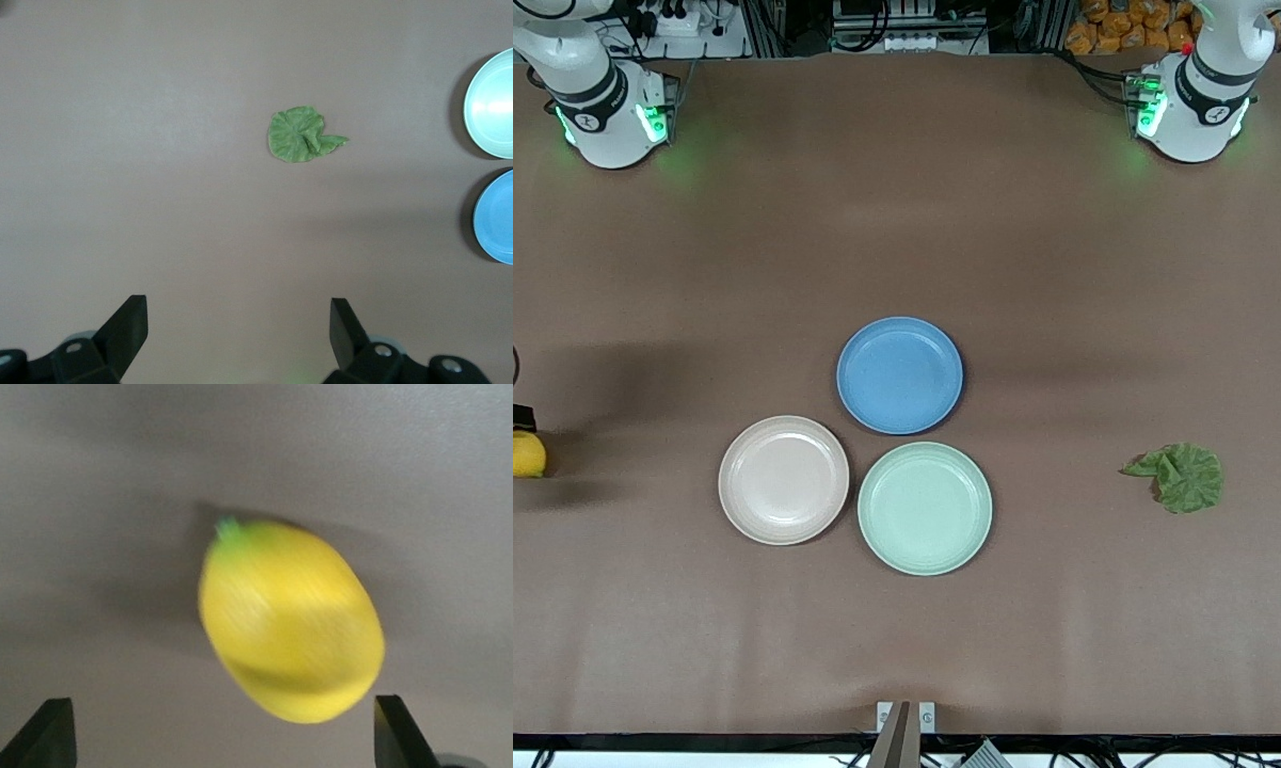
[request] Where does the lemon at (292,622) sit, left or right, with respect to the gripper? Reply in plain English.
[reply] Right, that's it.
[request] How much should the hand move up or down, in its own frame, to line up with the lemon at (292,622)? Reply in plain English.
[reply] Around 1.2 inches up, I think.
